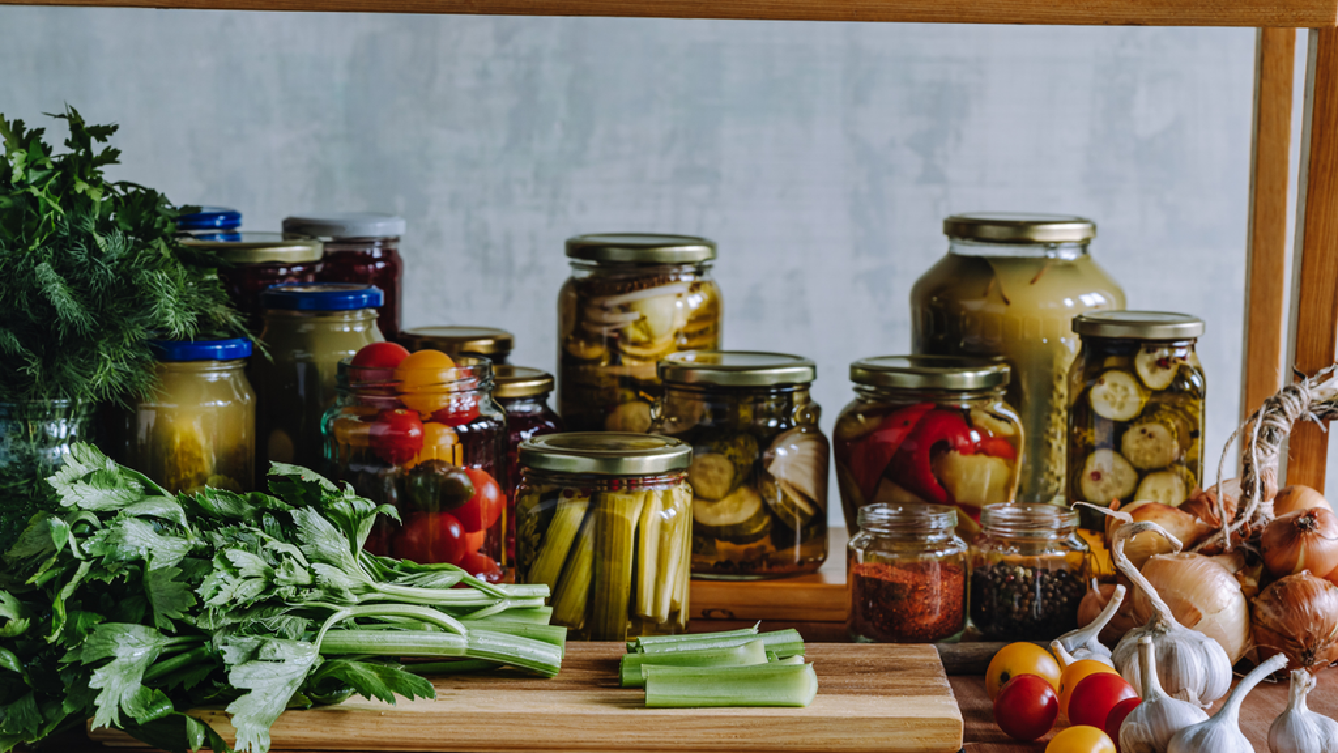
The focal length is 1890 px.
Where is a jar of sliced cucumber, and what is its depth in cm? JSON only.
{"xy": [1134, 408], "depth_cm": 99.7}
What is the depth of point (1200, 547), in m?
0.957
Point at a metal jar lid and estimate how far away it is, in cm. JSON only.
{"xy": [605, 452], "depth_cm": 90.9}
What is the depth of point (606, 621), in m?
0.925
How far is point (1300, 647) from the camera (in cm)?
92.9
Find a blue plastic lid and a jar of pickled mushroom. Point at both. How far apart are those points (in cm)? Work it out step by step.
Blue plastic lid: at (322, 297), depth ≈ 97.6 cm
Jar of pickled mushroom: at (1015, 318), depth ≈ 103.6 cm
Difference across the image ≈ 37.0 cm
Depth difference = 103.6 - 97.6 = 6.0 cm
Straight-line distance = √(difference across the image² + depth difference²) = √(37.0² + 6.0²) = 37.5 cm
